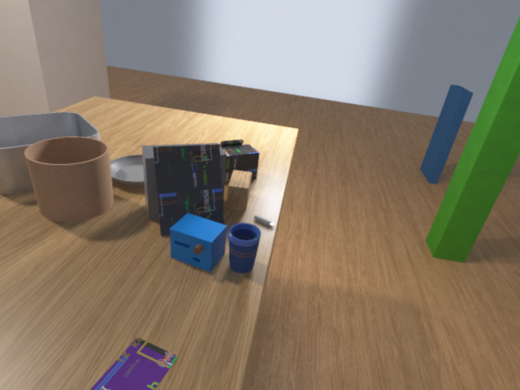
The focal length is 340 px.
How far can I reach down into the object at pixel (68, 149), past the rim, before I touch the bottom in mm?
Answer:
Approx. 95 millimeters.
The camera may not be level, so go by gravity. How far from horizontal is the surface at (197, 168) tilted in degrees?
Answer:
Approx. 68°.
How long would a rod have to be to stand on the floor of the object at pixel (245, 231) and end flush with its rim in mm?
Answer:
Approx. 55 millimeters.
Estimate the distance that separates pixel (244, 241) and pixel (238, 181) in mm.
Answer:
Approx. 198 millimeters.
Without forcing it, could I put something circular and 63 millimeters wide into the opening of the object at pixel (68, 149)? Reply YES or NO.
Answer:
YES.
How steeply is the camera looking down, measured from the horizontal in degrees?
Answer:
Approx. 29°.
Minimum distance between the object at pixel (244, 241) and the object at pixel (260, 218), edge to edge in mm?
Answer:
Approx. 96 millimeters.
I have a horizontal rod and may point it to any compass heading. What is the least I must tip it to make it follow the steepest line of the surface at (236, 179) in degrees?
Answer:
Approx. 0°.
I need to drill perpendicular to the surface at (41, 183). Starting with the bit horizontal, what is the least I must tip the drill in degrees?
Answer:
Approx. 1°.
